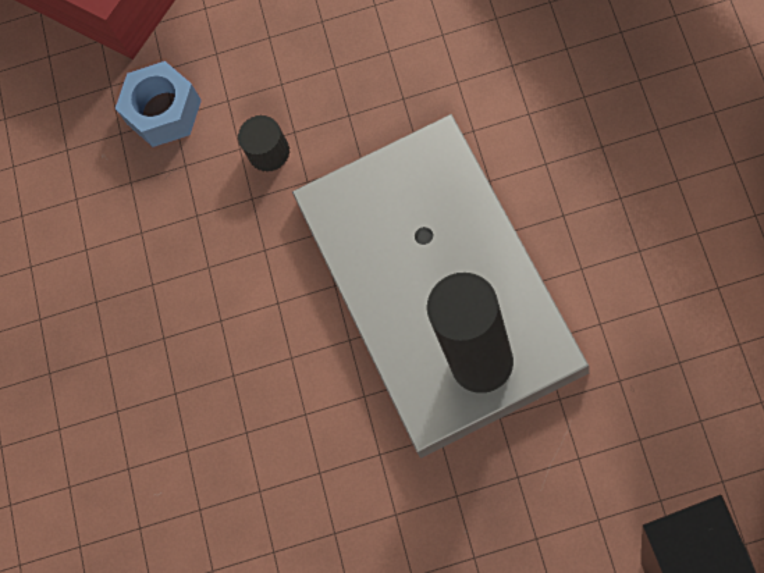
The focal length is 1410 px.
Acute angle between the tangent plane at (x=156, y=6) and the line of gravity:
0 degrees
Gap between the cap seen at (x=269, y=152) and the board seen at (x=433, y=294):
16 mm
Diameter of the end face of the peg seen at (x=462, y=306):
21 mm
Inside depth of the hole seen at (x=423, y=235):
5 mm
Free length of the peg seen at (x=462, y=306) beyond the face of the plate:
60 mm
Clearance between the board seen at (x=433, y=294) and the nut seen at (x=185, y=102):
51 mm
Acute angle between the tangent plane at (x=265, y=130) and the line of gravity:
90 degrees
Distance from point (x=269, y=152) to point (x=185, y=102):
40 mm
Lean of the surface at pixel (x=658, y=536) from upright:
90 degrees
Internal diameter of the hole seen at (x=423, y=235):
7 mm
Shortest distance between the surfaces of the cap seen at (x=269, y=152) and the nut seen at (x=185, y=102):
24 mm
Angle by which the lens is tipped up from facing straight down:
22 degrees
